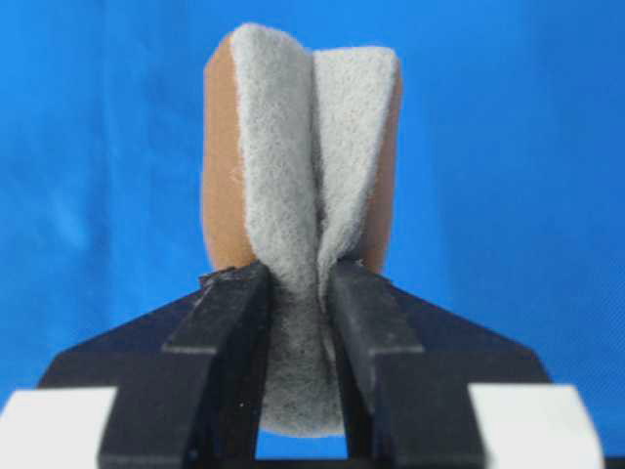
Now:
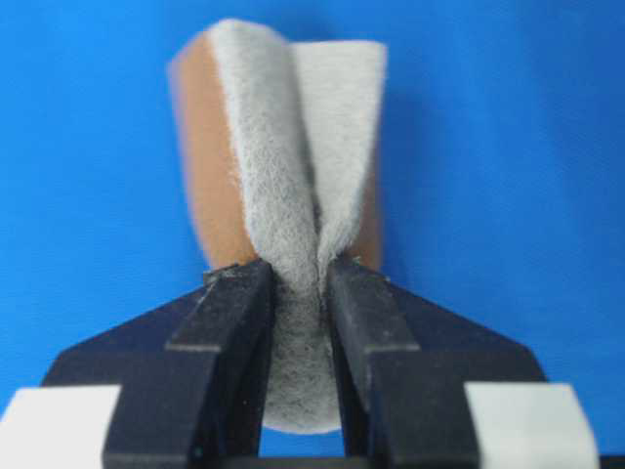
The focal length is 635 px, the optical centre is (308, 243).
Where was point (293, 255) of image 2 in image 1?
moved
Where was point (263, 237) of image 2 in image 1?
moved
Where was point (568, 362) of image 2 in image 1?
out of view
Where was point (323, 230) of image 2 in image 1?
moved
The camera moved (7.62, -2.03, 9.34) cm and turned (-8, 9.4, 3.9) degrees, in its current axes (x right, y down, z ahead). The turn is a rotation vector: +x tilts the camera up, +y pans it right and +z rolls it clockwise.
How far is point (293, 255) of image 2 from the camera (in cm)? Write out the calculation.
Match in image 1: it moved, so can't triangulate
Depth by eye ~ 14.2 cm
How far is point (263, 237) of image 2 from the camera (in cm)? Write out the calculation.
Match in image 1: it moved, so can't triangulate
Depth by eye ~ 14.2 cm
